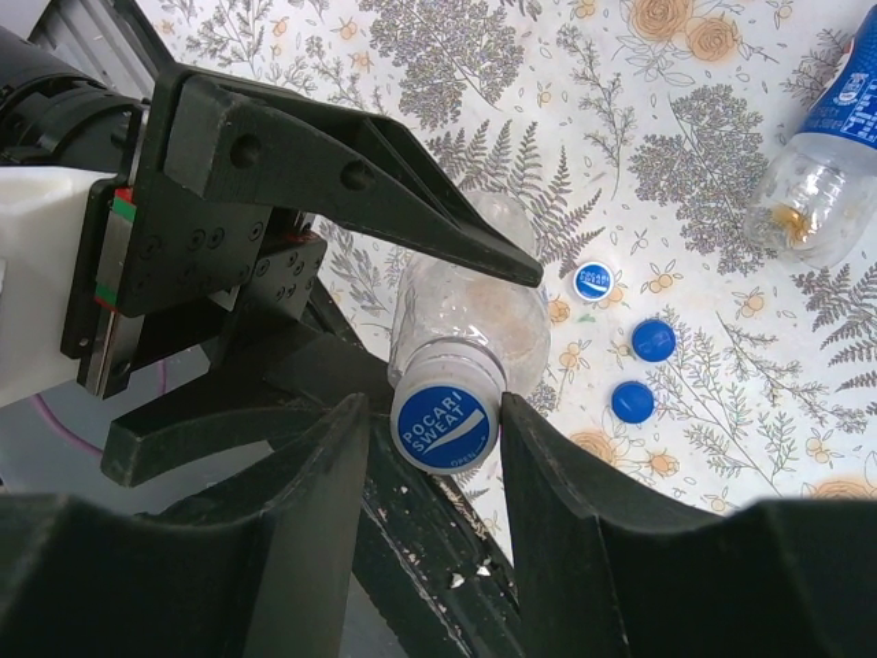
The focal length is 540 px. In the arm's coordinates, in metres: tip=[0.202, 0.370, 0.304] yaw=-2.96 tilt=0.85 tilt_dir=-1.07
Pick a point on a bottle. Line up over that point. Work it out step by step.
Bottle: at (470, 342)
Going straight down, the gripper lands at: (434, 404)
Offset right in the image ≈ 0.006 m
Offset up in the image ≈ 0.016 m
Image right, in the arm's axes = (cos(yaw), sin(yaw)) = (cos(-2.96), sin(-2.96)) = (-0.984, -0.181)
Image up, in the arm's axes = (-sin(yaw), cos(yaw)) = (0.181, -0.984)
Move = offset right × image right + offset up × image up = 0.006 × (-0.984, -0.181) + 0.016 × (0.181, -0.984) = (-0.003, -0.017) m
Target = tip + move = (0.202, 0.370) + (-0.003, -0.017) = (0.199, 0.353) m
Length of the move = √((-0.003)² + (-0.017)²) = 0.017 m
Lined up to begin with (within 0.02 m)? 0.017 < 0.02, so yes
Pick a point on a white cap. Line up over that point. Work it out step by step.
White cap: at (448, 391)
Going straight down, the gripper lands at: (434, 404)
Offset right in the image ≈ 0.007 m
Offset up in the image ≈ 0.005 m
Image right, in the arm's axes = (cos(yaw), sin(yaw)) = (cos(-2.96), sin(-2.96)) = (-0.984, -0.181)
Image up, in the arm's axes = (-sin(yaw), cos(yaw)) = (0.181, -0.984)
Move = offset right × image right + offset up × image up = 0.007 × (-0.984, -0.181) + 0.005 × (0.181, -0.984) = (-0.006, -0.006) m
Target = tip + move = (0.202, 0.370) + (-0.006, -0.006) = (0.196, 0.364) m
Length of the move = √((-0.006)² + (-0.006)²) = 0.008 m
Lined up to begin with (within 0.02 m)? 0.008 < 0.02, so yes
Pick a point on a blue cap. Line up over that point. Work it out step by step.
Blue cap: at (632, 396)
Going straight down, the gripper lands at: (434, 404)
Offset right in the image ≈ 0.051 m
Offset up in the image ≈ -0.045 m
Image right, in the arm's axes = (cos(yaw), sin(yaw)) = (cos(-2.96), sin(-2.96)) = (-0.984, -0.181)
Image up, in the arm's axes = (-sin(yaw), cos(yaw)) = (0.181, -0.984)
Move = offset right × image right + offset up × image up = 0.051 × (-0.984, -0.181) + (-0.045) × (0.181, -0.984) = (-0.058, 0.035) m
Target = tip + move = (0.202, 0.370) + (-0.058, 0.035) = (0.144, 0.405) m
Length of the move = √((-0.058)² + 0.035²) = 0.068 m
Lined up to begin with (within 0.02 m)? 0.068 ≥ 0.02, so no
